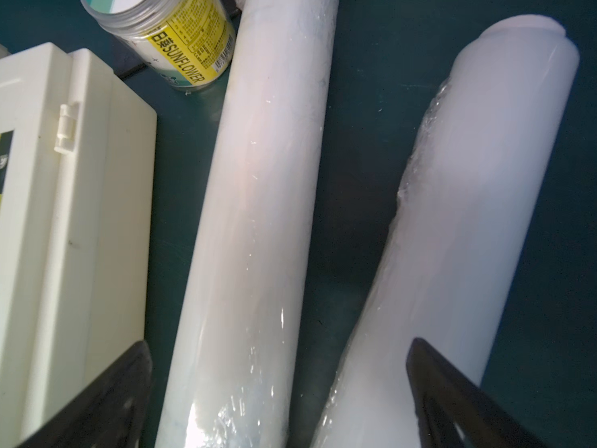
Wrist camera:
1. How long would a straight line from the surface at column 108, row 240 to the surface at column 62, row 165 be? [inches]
2 in
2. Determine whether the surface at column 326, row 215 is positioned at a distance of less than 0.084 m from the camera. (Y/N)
N
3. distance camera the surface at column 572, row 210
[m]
0.17 m
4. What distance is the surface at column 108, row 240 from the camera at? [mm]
159 mm
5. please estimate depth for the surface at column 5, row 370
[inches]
5 in
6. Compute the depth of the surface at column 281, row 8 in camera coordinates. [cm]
16 cm
